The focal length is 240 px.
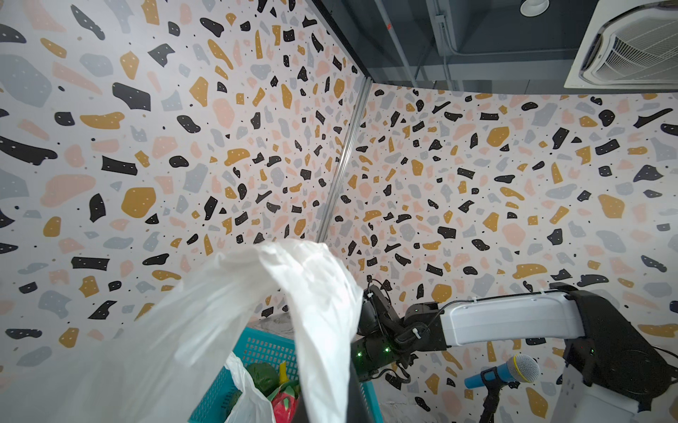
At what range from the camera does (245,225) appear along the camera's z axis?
0.710m

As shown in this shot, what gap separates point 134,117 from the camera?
0.446m

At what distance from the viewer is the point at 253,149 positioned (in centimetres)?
65.8

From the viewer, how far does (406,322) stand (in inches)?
16.17

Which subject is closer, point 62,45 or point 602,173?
point 62,45

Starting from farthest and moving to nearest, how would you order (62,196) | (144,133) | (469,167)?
(469,167) > (144,133) > (62,196)

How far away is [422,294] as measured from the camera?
31.62 inches

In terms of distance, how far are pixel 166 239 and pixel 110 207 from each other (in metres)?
0.121

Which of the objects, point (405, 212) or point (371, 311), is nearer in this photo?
point (371, 311)

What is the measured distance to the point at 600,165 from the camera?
607 millimetres

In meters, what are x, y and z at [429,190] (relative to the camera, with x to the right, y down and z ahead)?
(0.330, -0.107, 0.826)

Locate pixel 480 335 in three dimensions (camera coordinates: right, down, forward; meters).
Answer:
(0.229, 0.164, 0.370)

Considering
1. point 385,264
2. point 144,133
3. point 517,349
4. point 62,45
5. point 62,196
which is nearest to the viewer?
point 62,45

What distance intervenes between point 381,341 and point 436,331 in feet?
0.304

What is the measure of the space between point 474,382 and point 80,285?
35.15 inches

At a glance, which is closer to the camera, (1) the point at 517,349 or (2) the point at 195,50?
(2) the point at 195,50

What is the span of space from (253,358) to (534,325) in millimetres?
563

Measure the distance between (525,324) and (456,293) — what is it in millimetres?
427

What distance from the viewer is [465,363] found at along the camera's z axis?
2.329 feet

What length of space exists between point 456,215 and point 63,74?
3.075ft

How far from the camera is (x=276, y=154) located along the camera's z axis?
726 mm

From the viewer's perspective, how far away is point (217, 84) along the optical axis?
1.779ft

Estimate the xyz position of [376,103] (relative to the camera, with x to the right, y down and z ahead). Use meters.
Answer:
(0.165, -0.440, 0.926)
